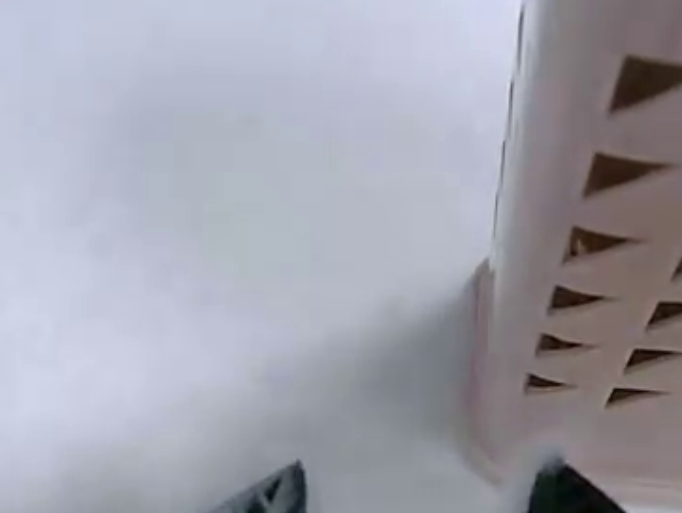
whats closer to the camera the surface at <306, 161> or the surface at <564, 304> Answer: The surface at <564, 304>.
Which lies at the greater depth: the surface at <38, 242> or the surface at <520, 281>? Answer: The surface at <38, 242>.
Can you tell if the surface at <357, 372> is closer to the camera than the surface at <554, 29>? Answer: No.
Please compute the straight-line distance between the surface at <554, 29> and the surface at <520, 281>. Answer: 47 millimeters.
